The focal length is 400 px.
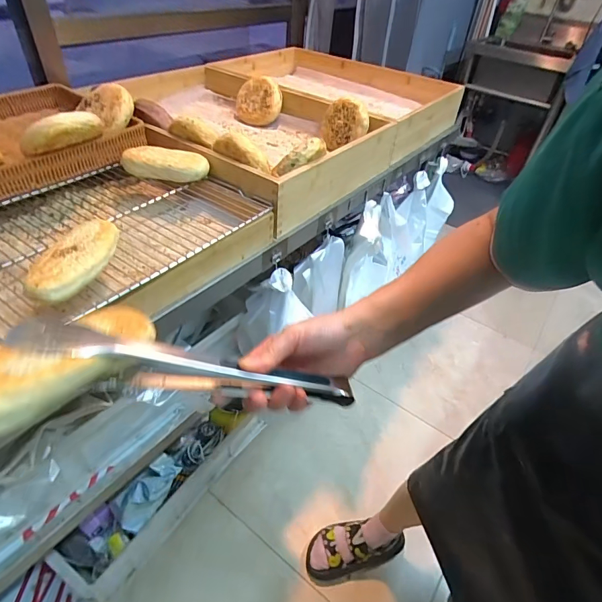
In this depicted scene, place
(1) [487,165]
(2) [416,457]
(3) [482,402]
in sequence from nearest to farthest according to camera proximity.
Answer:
(2) [416,457]
(3) [482,402]
(1) [487,165]

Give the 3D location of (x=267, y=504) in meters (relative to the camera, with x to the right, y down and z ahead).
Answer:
(-0.092, 0.567, 1.105)

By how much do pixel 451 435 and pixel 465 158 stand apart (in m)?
1.948

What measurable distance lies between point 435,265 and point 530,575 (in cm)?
46.4

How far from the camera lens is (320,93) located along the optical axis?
138.6 cm

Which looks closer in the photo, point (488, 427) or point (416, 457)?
point (488, 427)

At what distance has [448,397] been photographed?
1370mm

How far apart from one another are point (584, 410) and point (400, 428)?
33.51 inches

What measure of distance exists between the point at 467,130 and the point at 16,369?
2800mm

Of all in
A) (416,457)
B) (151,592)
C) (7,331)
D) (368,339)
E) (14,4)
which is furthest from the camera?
(416,457)

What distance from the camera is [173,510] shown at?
87.1 cm

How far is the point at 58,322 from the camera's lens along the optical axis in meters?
0.430

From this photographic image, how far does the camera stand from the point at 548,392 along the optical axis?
502 mm

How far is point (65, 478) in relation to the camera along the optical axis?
0.631m

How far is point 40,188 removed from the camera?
0.620 metres

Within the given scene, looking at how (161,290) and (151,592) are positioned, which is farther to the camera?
(151,592)

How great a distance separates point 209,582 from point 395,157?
3.841 ft

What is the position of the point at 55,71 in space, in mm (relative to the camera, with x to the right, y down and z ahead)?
(-538, -503, 871)

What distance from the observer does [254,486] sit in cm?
111.8

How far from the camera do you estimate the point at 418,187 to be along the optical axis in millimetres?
1047

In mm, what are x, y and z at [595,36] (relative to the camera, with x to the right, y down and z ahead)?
(1268, -1138, 1713)

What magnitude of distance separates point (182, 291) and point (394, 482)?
891 millimetres
